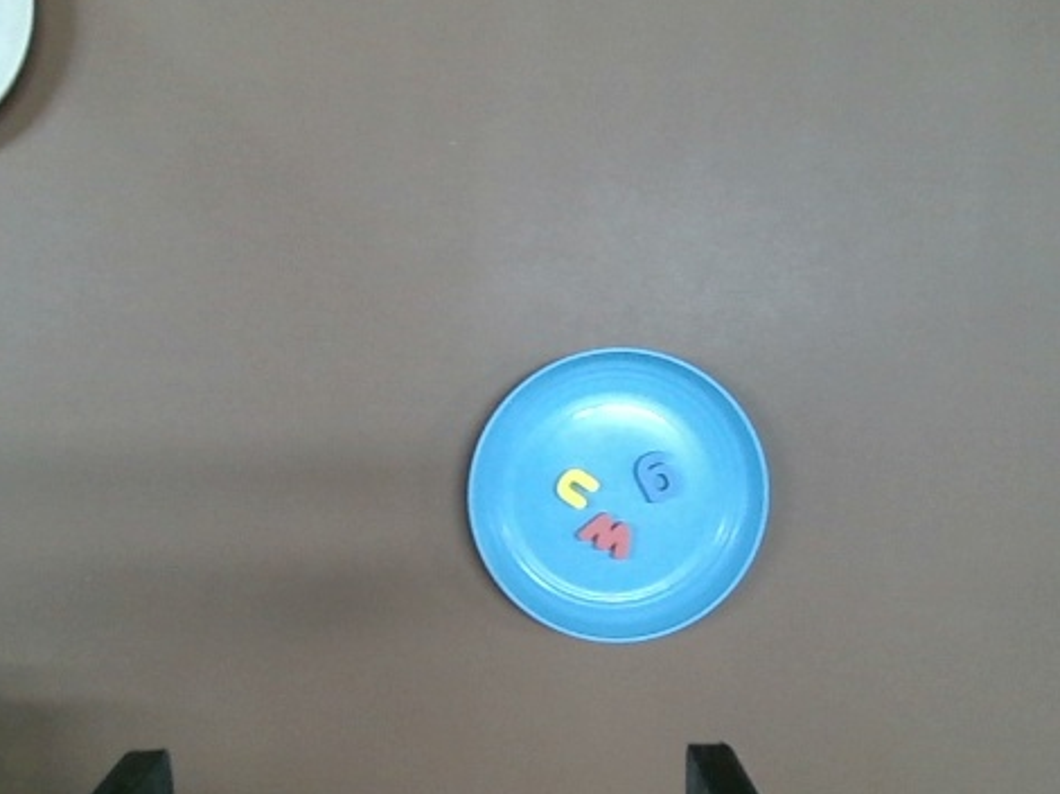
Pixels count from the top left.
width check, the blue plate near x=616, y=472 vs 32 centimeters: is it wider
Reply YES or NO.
NO
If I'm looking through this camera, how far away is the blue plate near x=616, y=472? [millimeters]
592 millimeters
